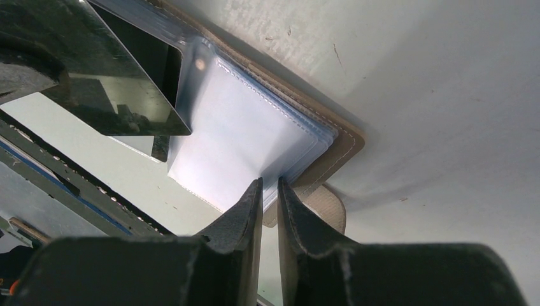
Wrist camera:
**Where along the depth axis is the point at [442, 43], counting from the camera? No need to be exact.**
8cm

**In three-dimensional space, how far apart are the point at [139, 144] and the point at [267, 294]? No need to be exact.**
21cm

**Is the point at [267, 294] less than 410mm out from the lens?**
Yes

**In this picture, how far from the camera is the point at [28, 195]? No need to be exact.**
40cm

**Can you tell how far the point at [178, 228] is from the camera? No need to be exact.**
27cm

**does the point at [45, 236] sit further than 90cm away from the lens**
No

